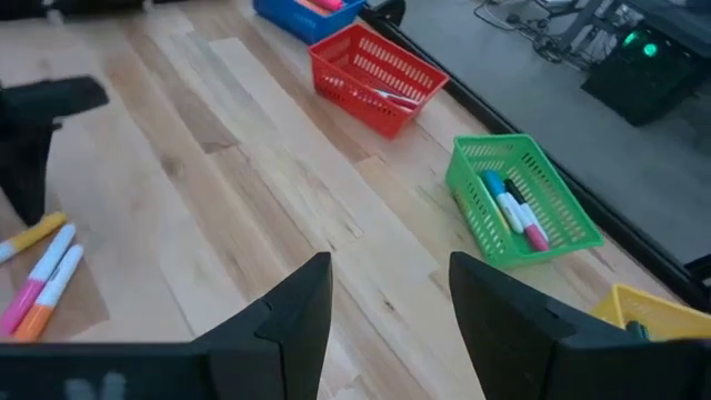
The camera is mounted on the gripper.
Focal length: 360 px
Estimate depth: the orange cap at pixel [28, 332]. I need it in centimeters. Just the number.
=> 24.6
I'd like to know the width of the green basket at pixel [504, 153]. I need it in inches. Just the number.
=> 4.6
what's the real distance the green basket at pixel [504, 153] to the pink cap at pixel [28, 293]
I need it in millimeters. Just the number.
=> 473
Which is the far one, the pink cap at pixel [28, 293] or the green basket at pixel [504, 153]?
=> green basket
